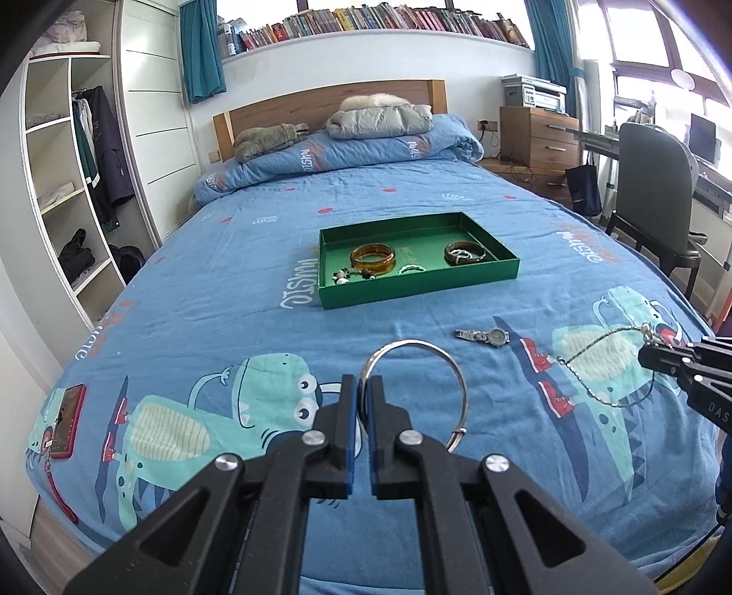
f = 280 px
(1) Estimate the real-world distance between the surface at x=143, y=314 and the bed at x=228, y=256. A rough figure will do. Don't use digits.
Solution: twenty-four centimetres
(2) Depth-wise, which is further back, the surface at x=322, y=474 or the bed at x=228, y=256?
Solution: the bed at x=228, y=256
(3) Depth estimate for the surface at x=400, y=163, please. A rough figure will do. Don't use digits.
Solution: one hundred twenty-seven centimetres
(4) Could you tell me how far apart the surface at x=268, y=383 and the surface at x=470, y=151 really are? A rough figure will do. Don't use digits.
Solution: one hundred fifty-four centimetres
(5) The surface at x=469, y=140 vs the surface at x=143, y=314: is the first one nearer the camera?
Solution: no
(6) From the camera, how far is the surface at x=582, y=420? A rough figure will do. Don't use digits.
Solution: twenty centimetres
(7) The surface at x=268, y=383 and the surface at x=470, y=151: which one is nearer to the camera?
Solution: the surface at x=268, y=383
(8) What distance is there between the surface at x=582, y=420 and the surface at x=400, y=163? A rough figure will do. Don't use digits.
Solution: one hundred thirty-seven centimetres
